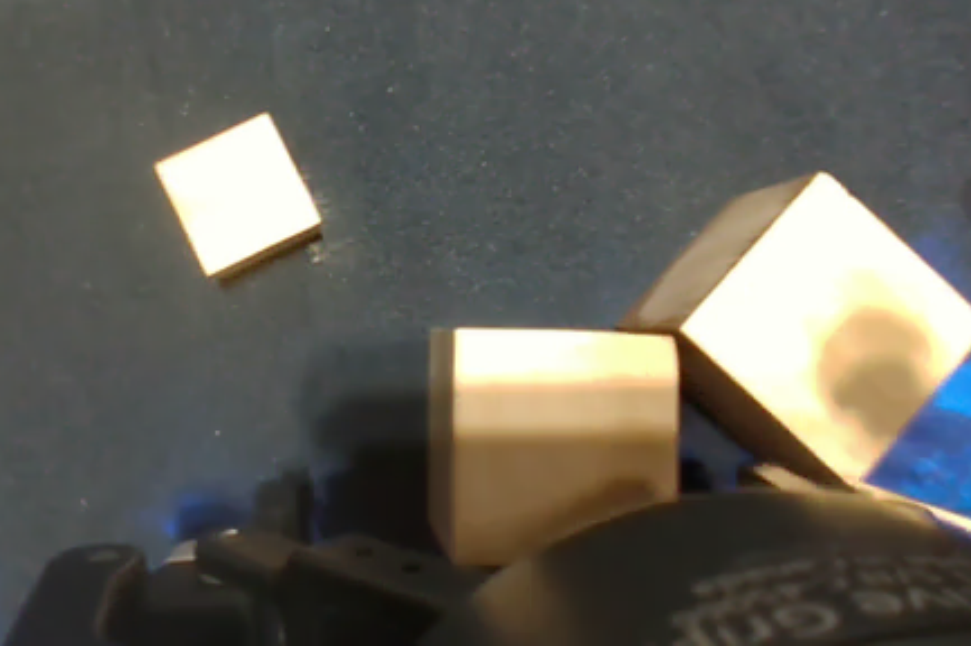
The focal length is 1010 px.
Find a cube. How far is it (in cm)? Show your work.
Pixel: (819, 321)
Endpoints: (703, 232), (906, 422)
Apparent span = sqrt((906 - 703)**2 + (422 - 232)**2) = 278 px
True span ~ 6.5 cm
Distance from the camera = focal length * true span / apparent span = 1010 * 6.5 / 278 = 23.6 cm
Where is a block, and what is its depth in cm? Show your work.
Pixel: (236, 187)
Endpoints: (211, 137), (268, 256)
Apparent span = sqrt((268 - 211)**2 + (256 - 137)**2) = 132 px
True span ~ 3.2 cm
Distance from the camera = focal length * true span / apparent span = 1010 * 3.2 / 132 = 24.5 cm
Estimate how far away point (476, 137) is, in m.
0.273
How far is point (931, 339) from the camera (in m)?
0.223
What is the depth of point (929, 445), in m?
0.270
